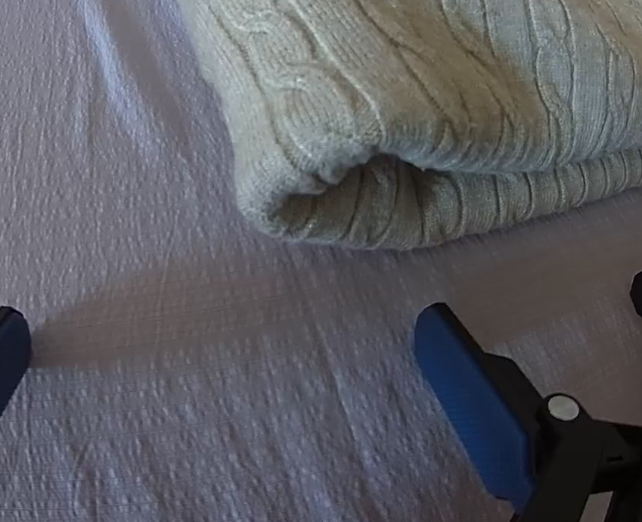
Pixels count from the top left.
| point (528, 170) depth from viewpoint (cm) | 12.6 |
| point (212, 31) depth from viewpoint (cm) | 10.0 |
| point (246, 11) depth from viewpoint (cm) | 9.4 |
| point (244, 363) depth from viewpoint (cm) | 11.6 |
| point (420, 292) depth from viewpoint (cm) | 13.4 |
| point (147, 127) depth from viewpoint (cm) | 14.5 |
